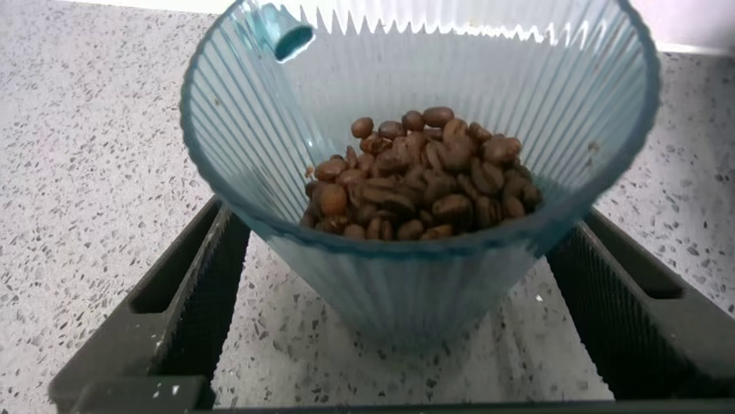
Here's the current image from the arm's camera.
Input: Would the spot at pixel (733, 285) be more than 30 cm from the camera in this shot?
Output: no
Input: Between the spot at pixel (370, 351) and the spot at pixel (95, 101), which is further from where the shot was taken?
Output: the spot at pixel (95, 101)
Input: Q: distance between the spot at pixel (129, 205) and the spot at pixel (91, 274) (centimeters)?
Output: 3.9 cm
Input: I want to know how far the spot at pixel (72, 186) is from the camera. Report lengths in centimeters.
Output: 20.9 cm
